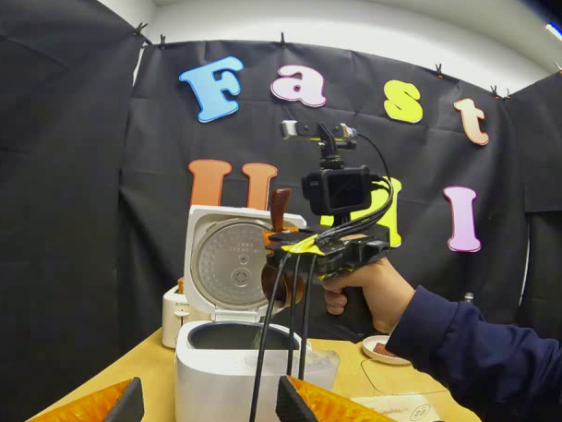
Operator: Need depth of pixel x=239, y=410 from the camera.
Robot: 27.8 cm
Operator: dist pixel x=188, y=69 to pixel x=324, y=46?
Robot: 62.0 cm
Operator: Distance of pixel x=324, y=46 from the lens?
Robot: 116.2 cm
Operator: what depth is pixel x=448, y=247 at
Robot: 99.8 cm
